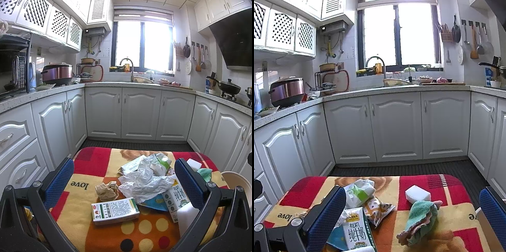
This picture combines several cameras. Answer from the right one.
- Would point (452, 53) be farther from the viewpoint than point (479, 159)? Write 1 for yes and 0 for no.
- 1
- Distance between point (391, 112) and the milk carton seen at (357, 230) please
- 1.2 meters.
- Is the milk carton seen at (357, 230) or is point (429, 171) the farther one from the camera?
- Point (429, 171).
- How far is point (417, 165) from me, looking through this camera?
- 1.5 meters.
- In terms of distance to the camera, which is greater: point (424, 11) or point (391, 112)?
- Point (424, 11).
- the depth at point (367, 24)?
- 1.9 meters.
